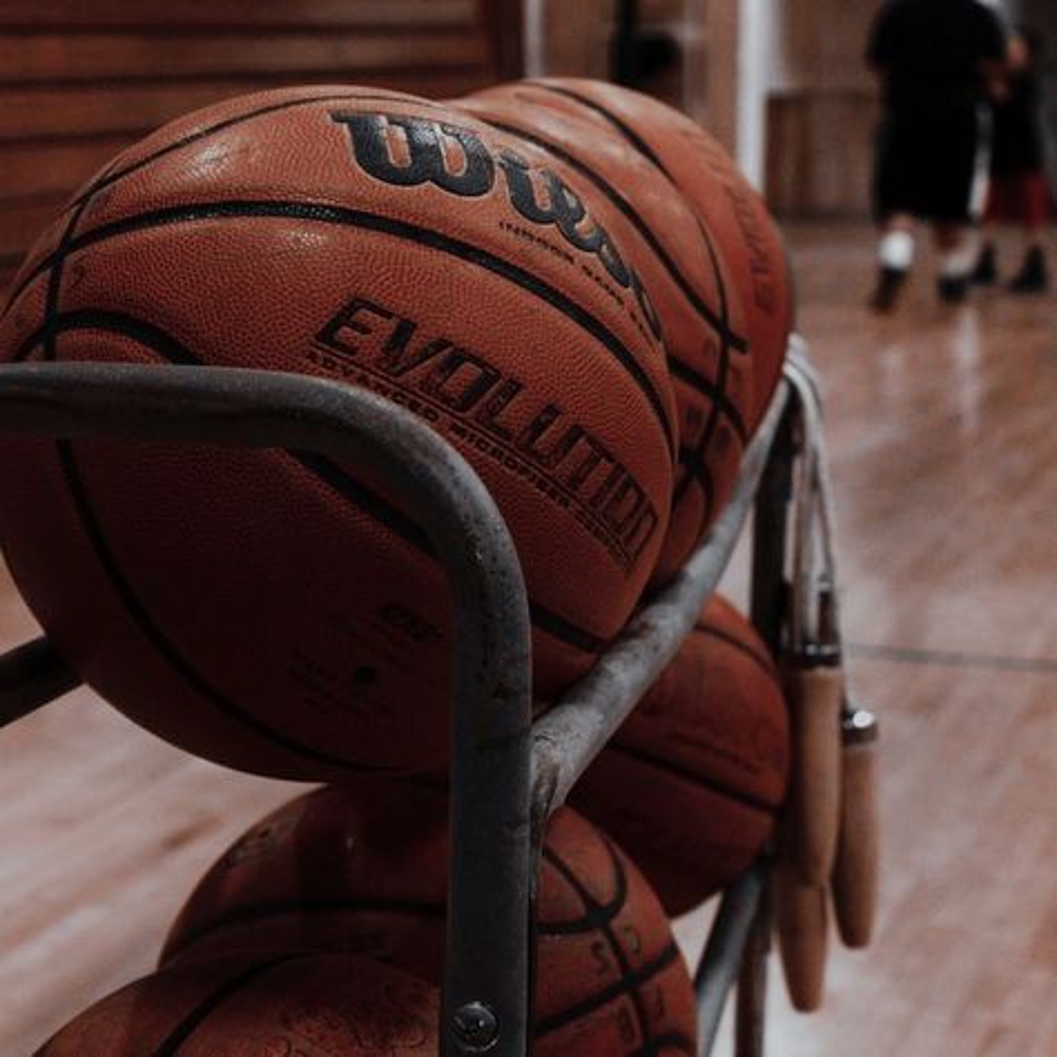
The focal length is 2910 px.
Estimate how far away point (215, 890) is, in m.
1.27
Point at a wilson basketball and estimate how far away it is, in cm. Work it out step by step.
Position in the image: (670, 288)
Edge pixels: (522, 83), (732, 485)
Apparent size = √((732 − 522)² + (485 − 83)²) = 454 px
Real size ≈ 19.8 cm
Depth = focal length × real size / apparent size = 2910 × 19.8 / 454 = 126.9 cm
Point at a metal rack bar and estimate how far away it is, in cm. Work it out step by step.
Position in the image: (641, 645)
Edge pixels: (534, 819), (788, 391)
Apparent size = √((788 − 534)² + (819 − 391)²) = 498 px
Real size ≈ 18.5 cm
Depth = focal length × real size / apparent size = 2910 × 18.5 / 498 = 108.1 cm
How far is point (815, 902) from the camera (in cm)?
156.5
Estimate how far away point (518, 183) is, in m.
1.08
